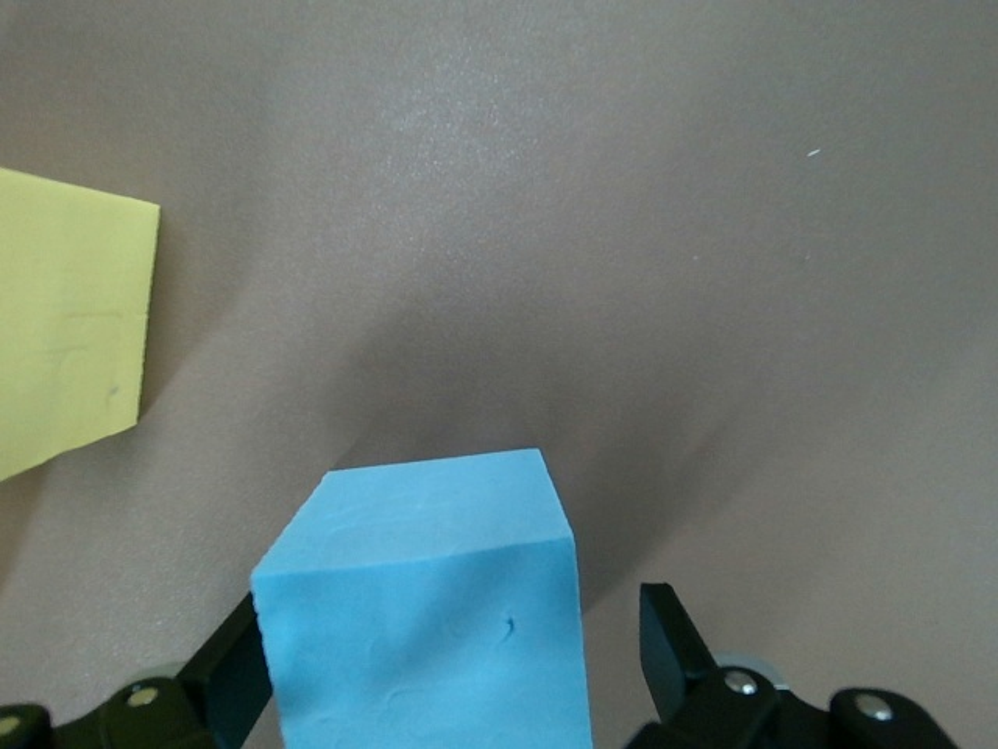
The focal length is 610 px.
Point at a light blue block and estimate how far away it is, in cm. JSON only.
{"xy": [417, 589], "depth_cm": 10.9}
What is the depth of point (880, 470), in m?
0.171
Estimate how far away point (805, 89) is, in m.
0.154
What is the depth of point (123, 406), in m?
0.154
